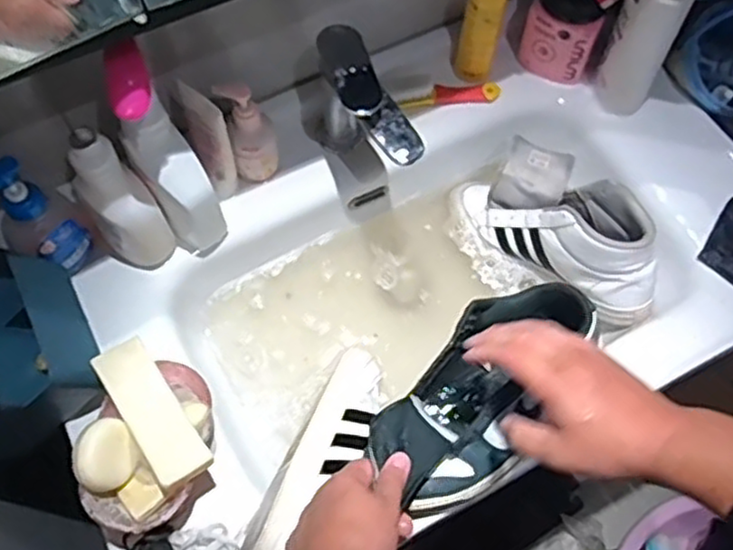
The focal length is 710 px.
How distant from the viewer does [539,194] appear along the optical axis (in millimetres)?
850

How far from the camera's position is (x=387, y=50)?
34.97 inches

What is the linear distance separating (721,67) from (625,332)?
35.8cm

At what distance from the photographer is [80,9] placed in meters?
0.857

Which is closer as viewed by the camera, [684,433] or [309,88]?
[684,433]

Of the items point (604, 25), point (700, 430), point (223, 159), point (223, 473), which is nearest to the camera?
point (700, 430)

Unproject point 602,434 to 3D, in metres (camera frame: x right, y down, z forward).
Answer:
(0.166, 0.113, 0.500)

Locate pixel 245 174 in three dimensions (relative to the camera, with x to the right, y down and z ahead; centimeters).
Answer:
(-14.0, -11.7, 82.0)

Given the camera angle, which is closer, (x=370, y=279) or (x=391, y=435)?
(x=391, y=435)

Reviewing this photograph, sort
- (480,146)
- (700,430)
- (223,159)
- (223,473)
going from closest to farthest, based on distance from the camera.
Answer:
1. (700,430)
2. (223,473)
3. (223,159)
4. (480,146)

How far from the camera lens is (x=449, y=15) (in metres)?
0.901

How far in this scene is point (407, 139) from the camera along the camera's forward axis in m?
0.707

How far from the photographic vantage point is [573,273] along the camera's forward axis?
0.808 meters

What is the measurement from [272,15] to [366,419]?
46.6 cm

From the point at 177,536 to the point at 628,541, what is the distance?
0.706 meters

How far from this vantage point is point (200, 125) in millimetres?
719

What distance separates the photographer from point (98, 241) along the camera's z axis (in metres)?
0.778

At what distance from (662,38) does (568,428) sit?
1.613 ft

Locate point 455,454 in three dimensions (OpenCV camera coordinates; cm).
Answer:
(7.9, 15.9, 62.7)

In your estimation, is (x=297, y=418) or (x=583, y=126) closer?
(x=297, y=418)

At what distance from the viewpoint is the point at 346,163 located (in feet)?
2.808

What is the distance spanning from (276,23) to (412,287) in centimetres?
35.4

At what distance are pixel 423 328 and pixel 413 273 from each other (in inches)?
3.06
